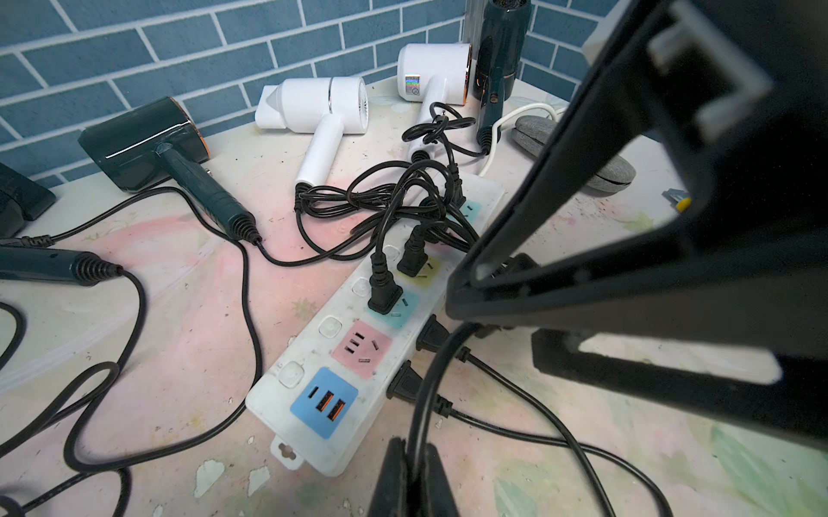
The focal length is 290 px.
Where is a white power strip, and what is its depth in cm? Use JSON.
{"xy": [317, 397], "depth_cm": 19.2}
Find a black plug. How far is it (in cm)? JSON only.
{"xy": [415, 257], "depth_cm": 24.0}
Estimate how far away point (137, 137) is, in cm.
33.2
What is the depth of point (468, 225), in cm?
23.3
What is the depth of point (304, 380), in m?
0.198
